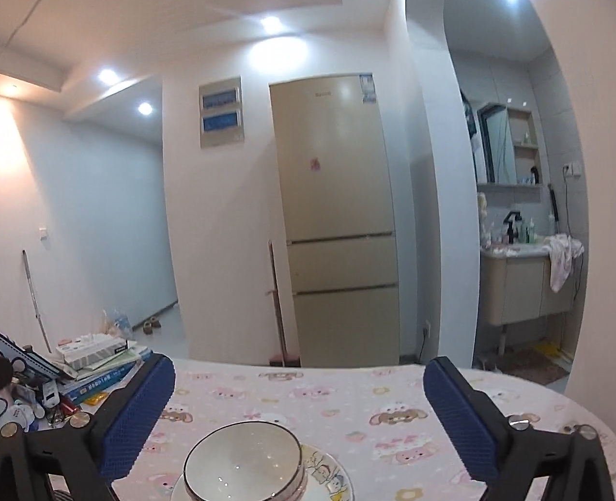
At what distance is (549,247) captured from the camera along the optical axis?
4.478 feet

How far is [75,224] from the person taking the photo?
2216 millimetres

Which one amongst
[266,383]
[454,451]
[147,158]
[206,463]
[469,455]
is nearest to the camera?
[469,455]

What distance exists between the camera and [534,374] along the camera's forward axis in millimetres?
1438

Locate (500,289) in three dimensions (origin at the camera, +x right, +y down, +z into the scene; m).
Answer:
(1.097, 0.204, 1.420)

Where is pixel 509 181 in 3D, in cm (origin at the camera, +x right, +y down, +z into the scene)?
(146.4, -52.1, 176.7)

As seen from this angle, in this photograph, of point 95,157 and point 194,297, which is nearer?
point 194,297

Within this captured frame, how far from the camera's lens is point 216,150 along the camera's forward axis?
6.236 ft

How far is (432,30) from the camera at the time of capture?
1284 millimetres

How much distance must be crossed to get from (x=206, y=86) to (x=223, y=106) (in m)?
0.24

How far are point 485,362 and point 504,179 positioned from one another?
132.7cm

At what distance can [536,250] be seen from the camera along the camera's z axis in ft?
4.50

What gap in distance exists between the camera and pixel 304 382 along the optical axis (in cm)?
58.5

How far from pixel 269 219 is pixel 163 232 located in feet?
8.49

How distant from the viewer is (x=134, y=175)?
322.5cm

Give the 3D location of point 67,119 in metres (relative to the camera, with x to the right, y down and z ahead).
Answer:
(-2.348, -1.363, 2.012)

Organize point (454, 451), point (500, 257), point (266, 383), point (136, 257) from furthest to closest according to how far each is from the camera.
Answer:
point (136, 257) → point (500, 257) → point (266, 383) → point (454, 451)

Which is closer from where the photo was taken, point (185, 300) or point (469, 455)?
point (469, 455)

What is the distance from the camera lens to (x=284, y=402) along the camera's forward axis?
0.51 meters

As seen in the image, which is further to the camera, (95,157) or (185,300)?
(95,157)

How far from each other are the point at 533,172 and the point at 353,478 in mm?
2350

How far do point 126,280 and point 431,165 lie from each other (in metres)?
3.20

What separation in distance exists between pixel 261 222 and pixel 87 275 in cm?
195.2
